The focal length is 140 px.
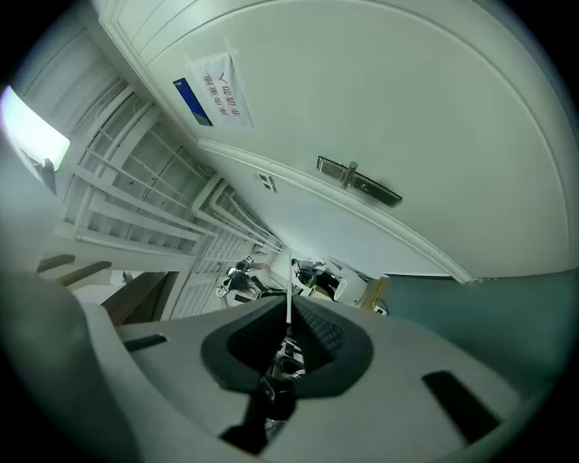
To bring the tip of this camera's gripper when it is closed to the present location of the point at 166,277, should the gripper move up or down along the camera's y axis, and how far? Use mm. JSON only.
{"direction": "down", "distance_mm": 628}

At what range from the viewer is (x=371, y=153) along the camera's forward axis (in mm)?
336

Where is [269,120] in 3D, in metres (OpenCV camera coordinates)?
(-0.075, -0.386, 0.408)

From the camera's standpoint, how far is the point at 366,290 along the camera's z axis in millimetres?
2108

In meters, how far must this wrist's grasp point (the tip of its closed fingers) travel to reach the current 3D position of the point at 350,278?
2.576

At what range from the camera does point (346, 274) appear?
2303 millimetres

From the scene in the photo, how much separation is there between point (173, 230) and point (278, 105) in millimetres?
1630

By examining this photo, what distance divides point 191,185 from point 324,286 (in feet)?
10.166

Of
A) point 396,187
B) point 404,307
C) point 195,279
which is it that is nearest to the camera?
point 396,187

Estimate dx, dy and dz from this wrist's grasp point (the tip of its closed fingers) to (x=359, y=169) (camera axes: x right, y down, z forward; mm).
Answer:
(245, -258, 312)

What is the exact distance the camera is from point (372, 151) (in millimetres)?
328

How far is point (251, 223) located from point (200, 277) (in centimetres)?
148.6

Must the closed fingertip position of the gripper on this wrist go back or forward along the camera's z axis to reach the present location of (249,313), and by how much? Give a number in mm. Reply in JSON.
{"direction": "back", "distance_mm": 31}

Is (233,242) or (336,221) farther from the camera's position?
(233,242)

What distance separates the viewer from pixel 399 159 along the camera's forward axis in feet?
0.966

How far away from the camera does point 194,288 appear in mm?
2287

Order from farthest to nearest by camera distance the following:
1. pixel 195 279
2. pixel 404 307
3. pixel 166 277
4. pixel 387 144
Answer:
1. pixel 195 279
2. pixel 166 277
3. pixel 404 307
4. pixel 387 144

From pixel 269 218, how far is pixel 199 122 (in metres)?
1.679

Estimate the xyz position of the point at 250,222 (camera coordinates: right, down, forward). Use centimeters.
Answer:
(-76.3, -14.0, 254.0)

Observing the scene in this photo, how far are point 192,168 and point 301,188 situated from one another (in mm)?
1362

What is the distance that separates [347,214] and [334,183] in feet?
0.883

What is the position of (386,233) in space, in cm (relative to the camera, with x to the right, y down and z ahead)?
(52.4, 2.4, 65.3)

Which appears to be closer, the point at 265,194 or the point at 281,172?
the point at 281,172

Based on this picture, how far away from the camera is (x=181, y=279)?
1.611m

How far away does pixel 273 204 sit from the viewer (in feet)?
4.533

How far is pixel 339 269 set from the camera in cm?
237.2

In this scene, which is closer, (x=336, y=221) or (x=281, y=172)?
(x=281, y=172)
